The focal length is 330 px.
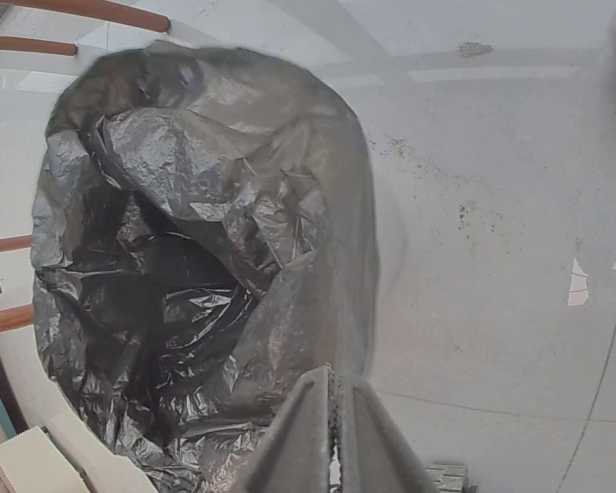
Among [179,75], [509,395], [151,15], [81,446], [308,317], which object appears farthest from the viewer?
[81,446]

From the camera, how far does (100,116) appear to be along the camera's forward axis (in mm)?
147

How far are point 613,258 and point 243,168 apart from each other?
13.38 inches

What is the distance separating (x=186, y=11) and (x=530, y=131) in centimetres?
48.7

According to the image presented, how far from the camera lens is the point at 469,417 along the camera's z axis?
0.356 metres

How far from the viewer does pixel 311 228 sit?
0.114 m

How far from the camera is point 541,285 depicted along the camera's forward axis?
0.287m

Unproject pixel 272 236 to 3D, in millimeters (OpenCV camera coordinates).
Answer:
(-12, -3, 115)

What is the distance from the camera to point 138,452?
0.530 feet

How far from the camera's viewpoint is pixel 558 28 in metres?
0.219

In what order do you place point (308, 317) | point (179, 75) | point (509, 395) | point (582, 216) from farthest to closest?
point (509, 395) > point (582, 216) > point (179, 75) > point (308, 317)

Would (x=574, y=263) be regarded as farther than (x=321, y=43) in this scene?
No

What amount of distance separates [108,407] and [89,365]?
2.6 cm

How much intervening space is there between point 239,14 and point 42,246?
372 mm

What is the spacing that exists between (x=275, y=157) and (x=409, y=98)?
0.806ft

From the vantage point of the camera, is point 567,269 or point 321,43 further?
point 321,43

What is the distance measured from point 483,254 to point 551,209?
0.260ft

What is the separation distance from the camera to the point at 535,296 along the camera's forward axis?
29.2cm

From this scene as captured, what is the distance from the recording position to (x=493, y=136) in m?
0.277

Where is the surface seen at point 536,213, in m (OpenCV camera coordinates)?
(0.215, -0.027, 0.274)

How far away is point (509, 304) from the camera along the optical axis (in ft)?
1.006

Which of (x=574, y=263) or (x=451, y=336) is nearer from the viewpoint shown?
(x=574, y=263)

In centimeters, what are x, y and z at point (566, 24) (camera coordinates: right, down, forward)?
(23.7, -19.9, 21.4)
